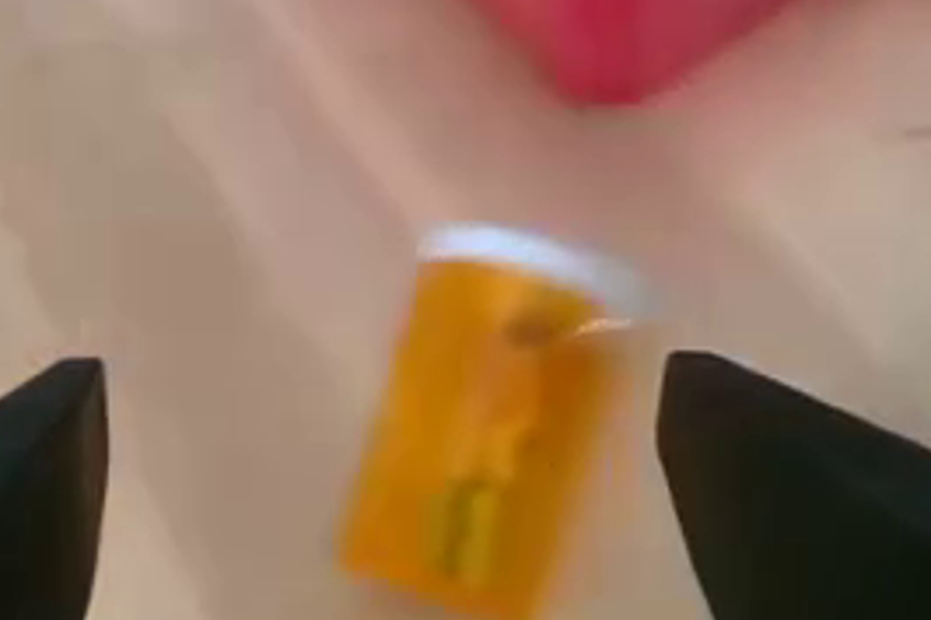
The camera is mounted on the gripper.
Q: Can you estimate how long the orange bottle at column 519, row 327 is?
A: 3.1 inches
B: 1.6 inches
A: A: 3.1 inches
